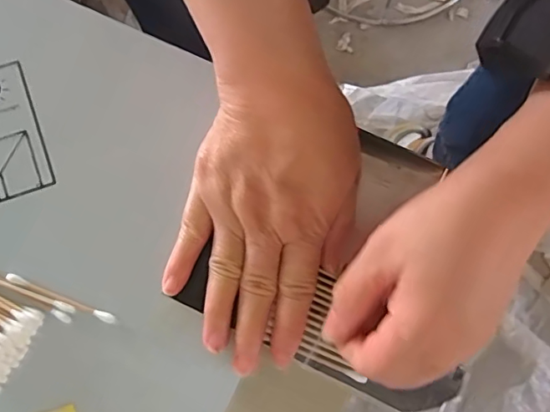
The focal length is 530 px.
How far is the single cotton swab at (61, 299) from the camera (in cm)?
31.4
